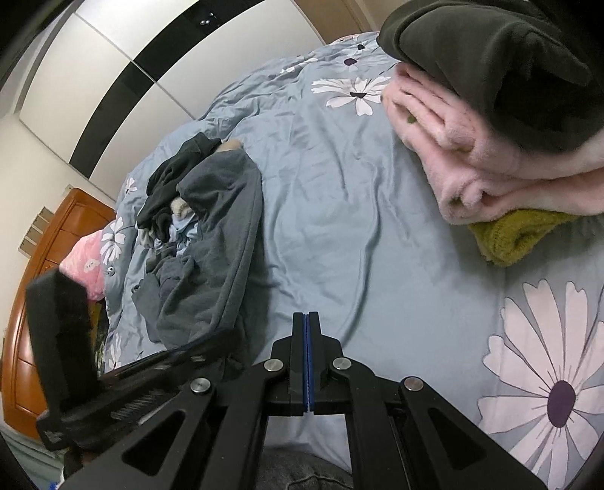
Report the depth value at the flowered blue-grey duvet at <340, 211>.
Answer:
28.5 centimetres
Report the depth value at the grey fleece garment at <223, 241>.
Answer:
36.7 centimetres
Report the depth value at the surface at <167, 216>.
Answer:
44.6 centimetres
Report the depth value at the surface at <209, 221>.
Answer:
42.7 centimetres
